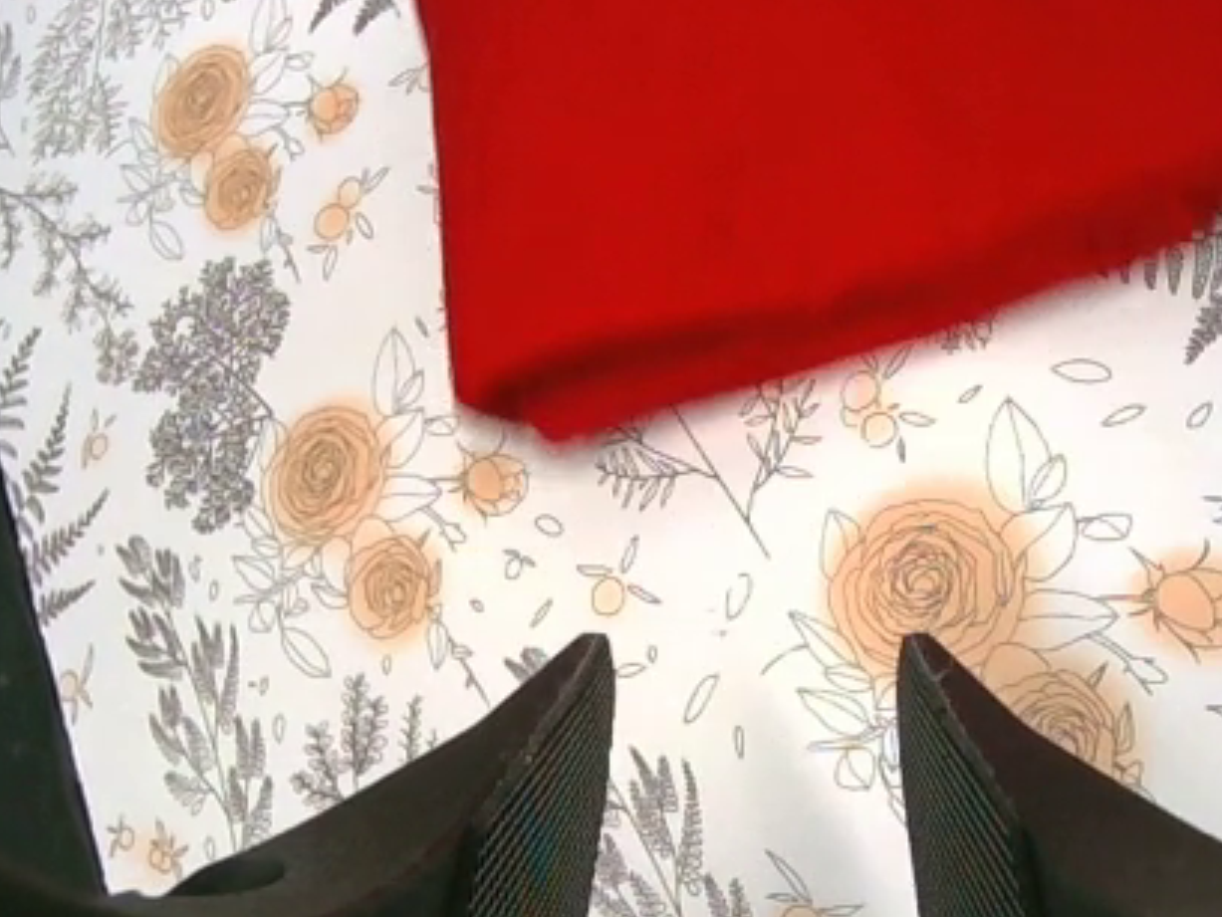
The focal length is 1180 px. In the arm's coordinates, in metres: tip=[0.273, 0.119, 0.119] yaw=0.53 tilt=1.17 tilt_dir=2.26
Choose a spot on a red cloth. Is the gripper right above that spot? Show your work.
Red cloth: at (817, 67)
Spot straight below the gripper: (935, 733)
Error right in the picture ≈ -0.018 m
Error up in the picture ≈ 0.150 m
Picture right, in the arm's axes = (cos(yaw), sin(yaw)) = (cos(0.53), sin(0.53)) = (0.863, 0.506)
Picture up, in the arm's axes = (-sin(yaw), cos(yaw)) = (-0.506, 0.863)
Move = error right * picture right + error up * picture up = -0.018 * (0.863, 0.506) + 0.150 * (-0.506, 0.863) = (-0.091, 0.120) m
Goal = tip + move = (0.273, 0.119) + (-0.091, 0.120) = (0.182, 0.239) m
Distance to move = sqrt((-0.091)^2 + 0.120^2) = 0.151 m
Lined up (within 0.02 m)? 0.151 >= 0.02, so no
